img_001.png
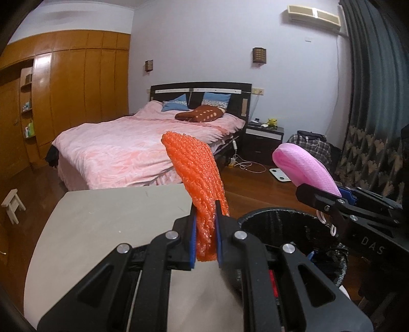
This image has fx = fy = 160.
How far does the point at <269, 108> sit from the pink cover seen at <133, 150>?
That's roughly 6.3 ft.
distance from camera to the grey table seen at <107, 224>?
It's roughly 1.2 ft from the lens.
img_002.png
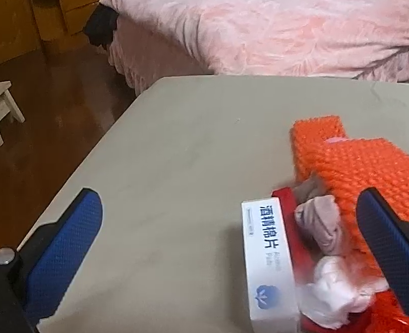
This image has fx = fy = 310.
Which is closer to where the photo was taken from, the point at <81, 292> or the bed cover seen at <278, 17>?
The closer one is the point at <81, 292>.
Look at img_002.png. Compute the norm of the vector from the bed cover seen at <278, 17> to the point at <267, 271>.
They're about 2.2 ft apart.
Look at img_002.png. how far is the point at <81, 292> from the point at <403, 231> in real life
Straight line: 0.9 ft.
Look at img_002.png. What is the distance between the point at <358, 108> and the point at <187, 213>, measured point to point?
Straight line: 1.0 ft.
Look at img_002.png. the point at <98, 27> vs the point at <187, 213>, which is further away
It would be the point at <98, 27>.
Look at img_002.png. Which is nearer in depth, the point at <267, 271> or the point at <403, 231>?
The nearer one is the point at <403, 231>.
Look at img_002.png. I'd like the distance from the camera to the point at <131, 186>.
1.2 ft, roughly.
